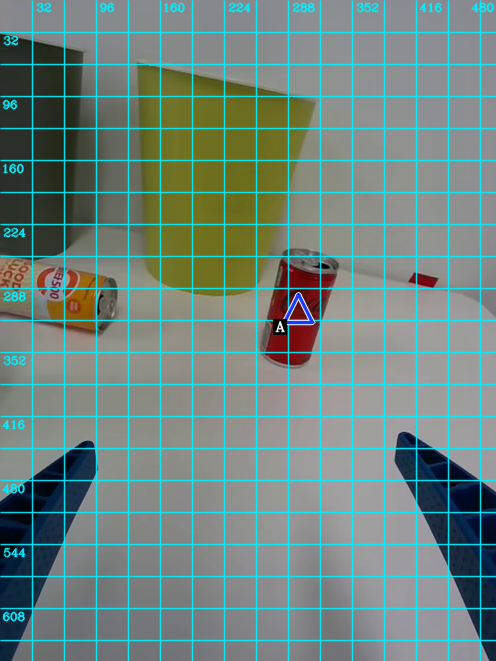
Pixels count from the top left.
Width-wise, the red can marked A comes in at 5.0 centimeters.
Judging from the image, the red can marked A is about 11.1 centimeters long.
